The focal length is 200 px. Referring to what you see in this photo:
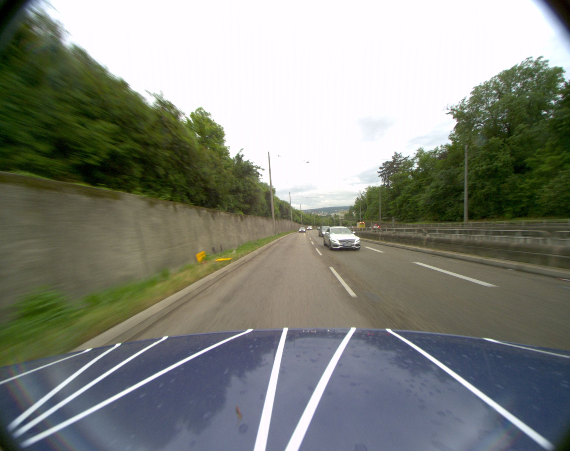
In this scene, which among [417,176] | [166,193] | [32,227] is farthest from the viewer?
[417,176]

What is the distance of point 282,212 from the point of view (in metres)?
50.7

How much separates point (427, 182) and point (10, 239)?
179 ft

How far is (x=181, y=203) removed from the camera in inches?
407

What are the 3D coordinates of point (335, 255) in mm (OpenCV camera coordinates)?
(2707, 1518, 10896)

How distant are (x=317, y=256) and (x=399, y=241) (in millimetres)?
6456

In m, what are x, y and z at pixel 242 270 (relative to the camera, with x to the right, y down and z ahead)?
(-1.67, 1.63, 7.64)

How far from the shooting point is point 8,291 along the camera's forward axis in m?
2.75

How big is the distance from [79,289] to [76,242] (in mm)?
845

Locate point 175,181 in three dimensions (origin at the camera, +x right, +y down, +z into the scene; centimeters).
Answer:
(-519, -215, 937)

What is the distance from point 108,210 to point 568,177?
3351 centimetres

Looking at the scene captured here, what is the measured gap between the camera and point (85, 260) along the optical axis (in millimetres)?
3776

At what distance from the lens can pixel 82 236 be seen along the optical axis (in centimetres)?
380

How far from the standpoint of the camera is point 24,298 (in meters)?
2.89

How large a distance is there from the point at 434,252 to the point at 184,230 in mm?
11661

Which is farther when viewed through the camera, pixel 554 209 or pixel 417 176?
pixel 417 176

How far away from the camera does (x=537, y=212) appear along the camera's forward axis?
71.2 feet

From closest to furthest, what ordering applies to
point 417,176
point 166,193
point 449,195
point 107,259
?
point 107,259 → point 166,193 → point 449,195 → point 417,176

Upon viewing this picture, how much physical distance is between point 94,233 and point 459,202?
47.0m

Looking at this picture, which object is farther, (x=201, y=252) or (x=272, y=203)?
(x=272, y=203)

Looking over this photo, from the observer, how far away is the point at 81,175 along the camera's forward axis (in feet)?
21.6

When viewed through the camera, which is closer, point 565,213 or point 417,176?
point 565,213

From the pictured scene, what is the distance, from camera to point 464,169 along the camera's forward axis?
108 feet
